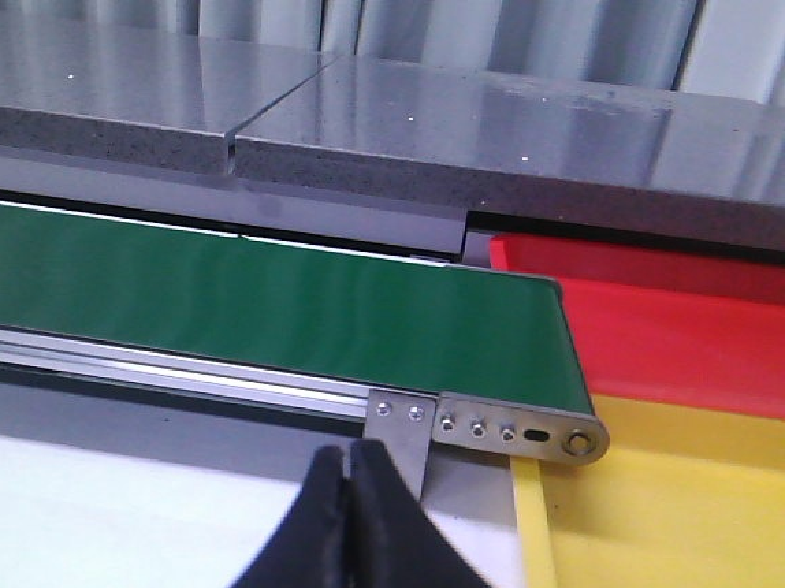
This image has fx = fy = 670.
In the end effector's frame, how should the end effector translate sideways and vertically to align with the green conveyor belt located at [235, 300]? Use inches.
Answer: In the tool frame, pointing the fingers straight at the green conveyor belt located at [235, 300] calls for a shift of 2.6 in left and 2.3 in down.
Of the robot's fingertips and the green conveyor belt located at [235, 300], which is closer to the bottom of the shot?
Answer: The robot's fingertips are closer to the bottom edge than the green conveyor belt located at [235, 300].
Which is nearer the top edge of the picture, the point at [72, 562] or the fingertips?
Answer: The fingertips are nearer the top of the picture than the point at [72, 562].
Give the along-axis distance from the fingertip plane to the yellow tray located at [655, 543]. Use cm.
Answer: The yellow tray located at [655, 543] is 18.1 cm ahead.
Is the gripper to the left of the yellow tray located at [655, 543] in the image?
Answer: Yes.
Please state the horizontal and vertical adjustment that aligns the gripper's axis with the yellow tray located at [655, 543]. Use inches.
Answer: To line the gripper up with the yellow tray located at [655, 543] in its own frame, it should move 6.0 in right and 6.2 in down.
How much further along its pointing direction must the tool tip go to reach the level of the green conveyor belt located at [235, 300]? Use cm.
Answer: 26.9 cm from the fingertips.
